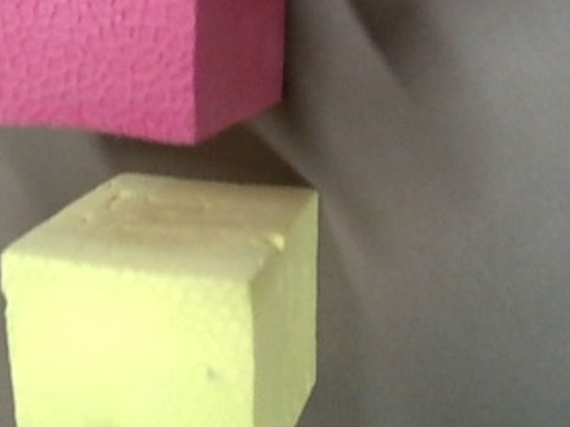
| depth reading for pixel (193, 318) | 16.7 cm |
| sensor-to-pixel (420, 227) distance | 21.4 cm |
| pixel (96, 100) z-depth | 16.1 cm |
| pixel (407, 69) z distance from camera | 20.2 cm |
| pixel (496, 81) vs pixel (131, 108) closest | pixel (131, 108) |
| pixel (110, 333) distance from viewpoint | 17.3 cm |
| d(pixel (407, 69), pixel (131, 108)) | 7.7 cm |
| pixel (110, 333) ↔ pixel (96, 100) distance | 5.0 cm |
